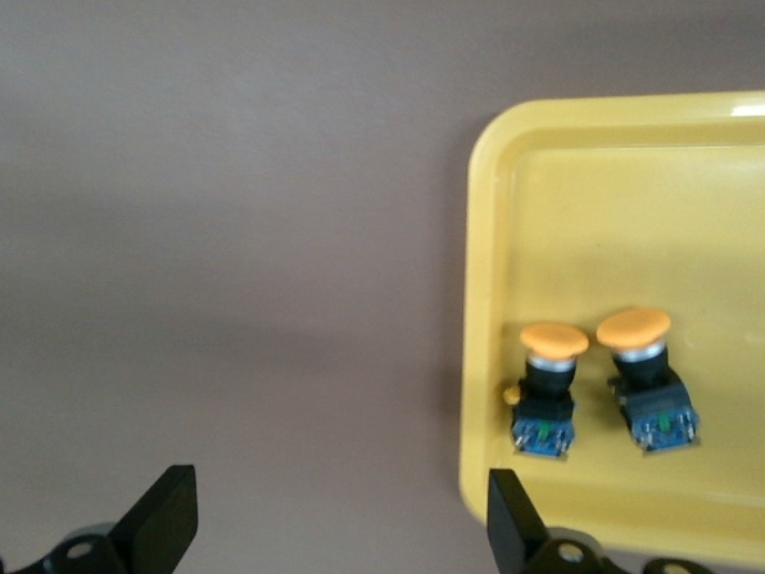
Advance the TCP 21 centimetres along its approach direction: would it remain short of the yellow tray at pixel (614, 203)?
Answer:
no
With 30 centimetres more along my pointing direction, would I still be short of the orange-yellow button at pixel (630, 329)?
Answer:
no
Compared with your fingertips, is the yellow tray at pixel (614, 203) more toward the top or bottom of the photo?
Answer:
top
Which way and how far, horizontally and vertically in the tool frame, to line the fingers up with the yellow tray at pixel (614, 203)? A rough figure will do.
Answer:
right: 15 centimetres, then up: 10 centimetres
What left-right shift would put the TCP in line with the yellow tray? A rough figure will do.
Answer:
right: 15 centimetres
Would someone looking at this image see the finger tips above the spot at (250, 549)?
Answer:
yes
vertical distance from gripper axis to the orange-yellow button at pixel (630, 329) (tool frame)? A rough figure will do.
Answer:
up: 3 centimetres
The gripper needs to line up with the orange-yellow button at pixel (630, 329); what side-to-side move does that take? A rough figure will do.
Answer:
right: 16 centimetres
